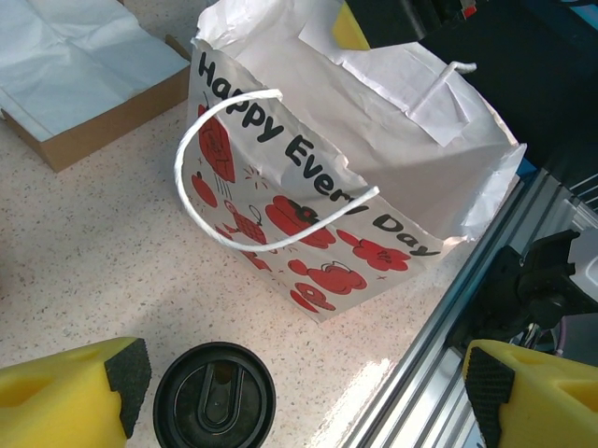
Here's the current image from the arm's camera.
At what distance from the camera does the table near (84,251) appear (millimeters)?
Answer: It's about 387 millimeters away.
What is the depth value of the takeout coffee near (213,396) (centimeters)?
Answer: Somewhere near 26.2 centimeters.
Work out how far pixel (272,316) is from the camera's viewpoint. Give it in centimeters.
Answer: 41.6 centimeters from the camera.
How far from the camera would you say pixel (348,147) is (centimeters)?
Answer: It's 34.9 centimeters away.
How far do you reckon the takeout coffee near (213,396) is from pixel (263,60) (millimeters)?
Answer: That's roughly 265 millimeters.
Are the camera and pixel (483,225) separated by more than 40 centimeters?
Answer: no
